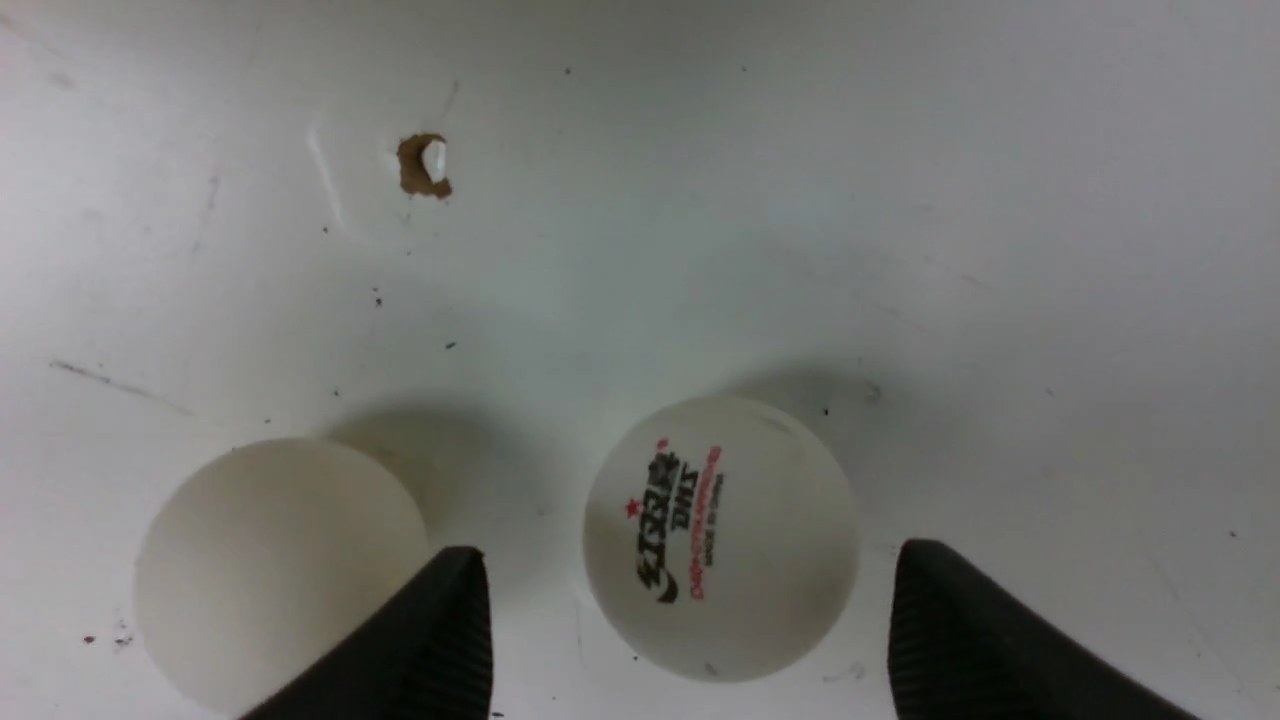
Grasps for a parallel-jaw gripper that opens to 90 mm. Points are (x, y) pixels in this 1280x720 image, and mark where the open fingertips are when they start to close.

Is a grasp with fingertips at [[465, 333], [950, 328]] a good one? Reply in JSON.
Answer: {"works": false, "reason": "slips"}

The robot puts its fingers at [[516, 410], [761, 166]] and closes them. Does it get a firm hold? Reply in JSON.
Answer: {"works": false, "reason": "misses"}

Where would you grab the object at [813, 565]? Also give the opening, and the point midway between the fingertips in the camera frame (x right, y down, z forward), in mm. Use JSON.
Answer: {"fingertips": [[524, 516], [901, 464]], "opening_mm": 60, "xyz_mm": [8, 18, 143]}

